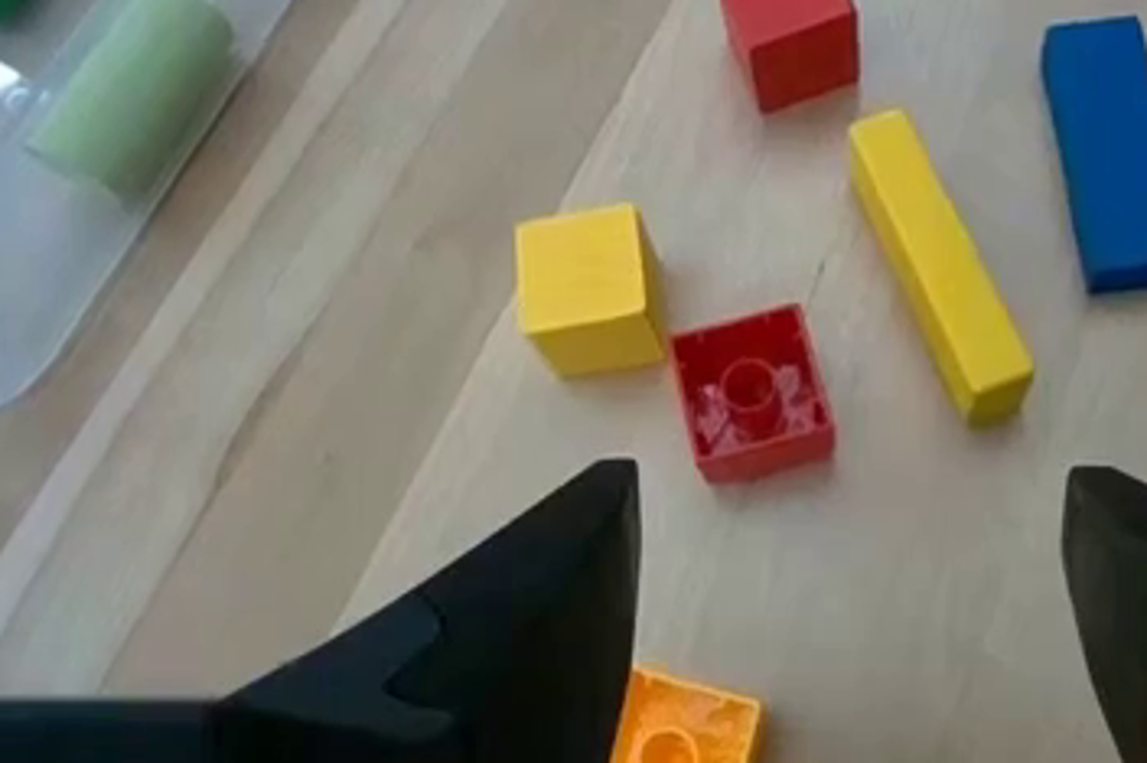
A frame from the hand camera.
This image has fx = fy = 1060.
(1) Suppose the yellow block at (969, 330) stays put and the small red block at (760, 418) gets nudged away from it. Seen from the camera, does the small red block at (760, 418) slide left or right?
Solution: left
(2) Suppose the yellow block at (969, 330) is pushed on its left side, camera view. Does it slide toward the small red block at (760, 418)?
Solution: no
